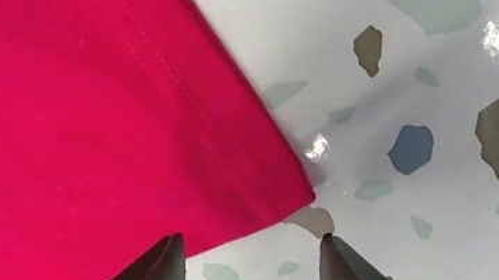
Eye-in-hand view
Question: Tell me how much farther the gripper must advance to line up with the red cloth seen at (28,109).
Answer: around 5.6 centimetres

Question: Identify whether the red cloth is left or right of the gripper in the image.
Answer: left

